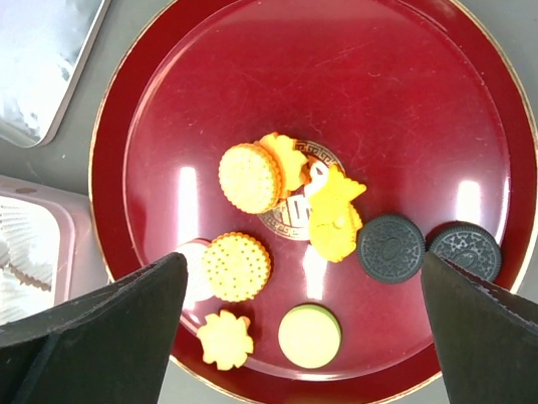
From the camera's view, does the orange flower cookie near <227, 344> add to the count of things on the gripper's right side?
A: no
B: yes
A
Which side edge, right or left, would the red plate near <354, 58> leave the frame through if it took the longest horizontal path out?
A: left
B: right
A
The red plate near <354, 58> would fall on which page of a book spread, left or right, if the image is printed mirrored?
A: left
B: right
A
